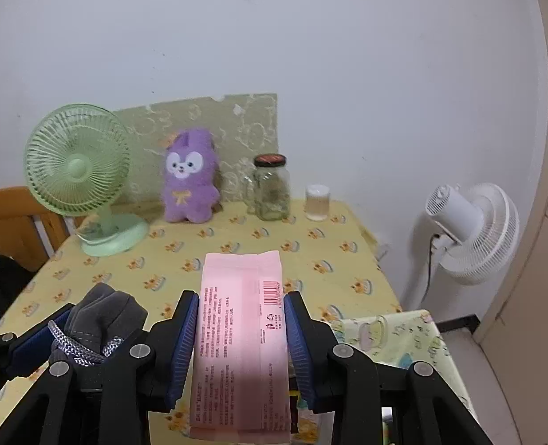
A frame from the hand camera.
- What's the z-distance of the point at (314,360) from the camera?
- 7.5 centimeters.
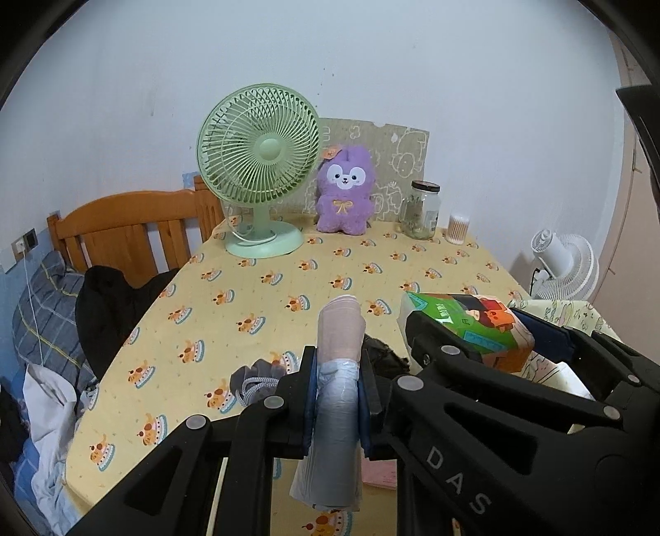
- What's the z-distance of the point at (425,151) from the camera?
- 58.4 centimeters.
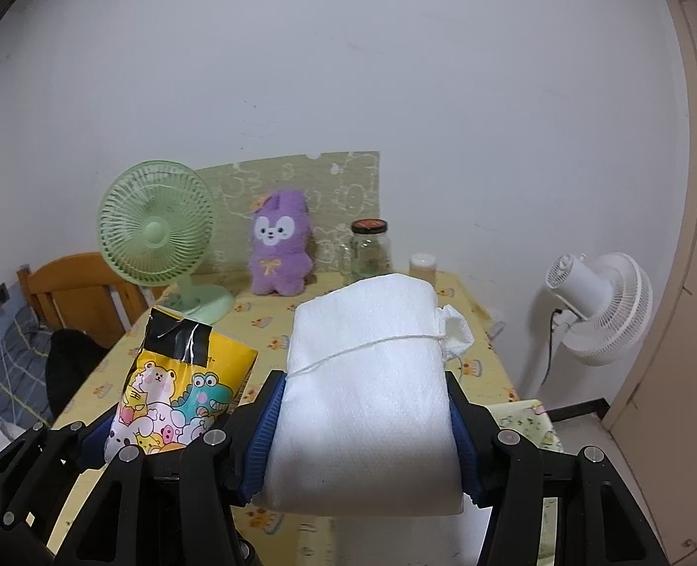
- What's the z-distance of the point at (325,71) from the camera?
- 53.2 centimeters.
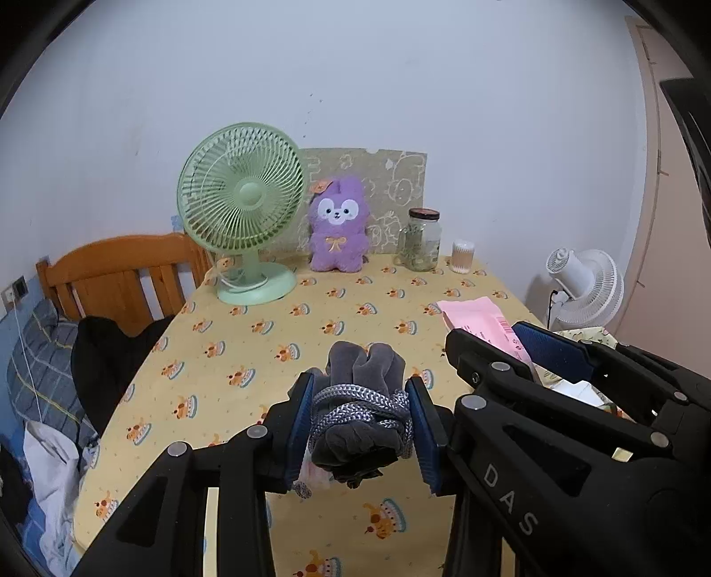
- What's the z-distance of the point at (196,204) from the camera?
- 32.8 centimeters.
